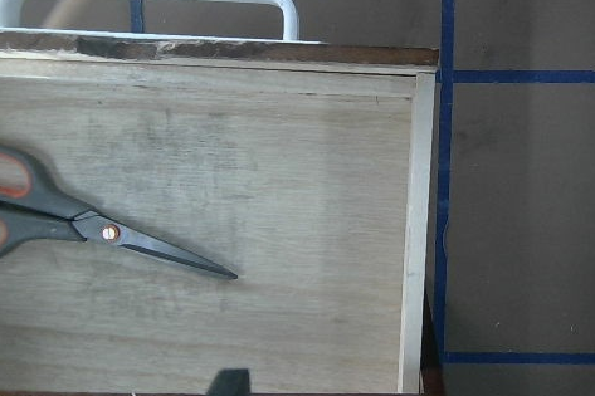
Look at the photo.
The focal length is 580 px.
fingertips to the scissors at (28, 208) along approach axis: 19 centimetres
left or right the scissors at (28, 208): left
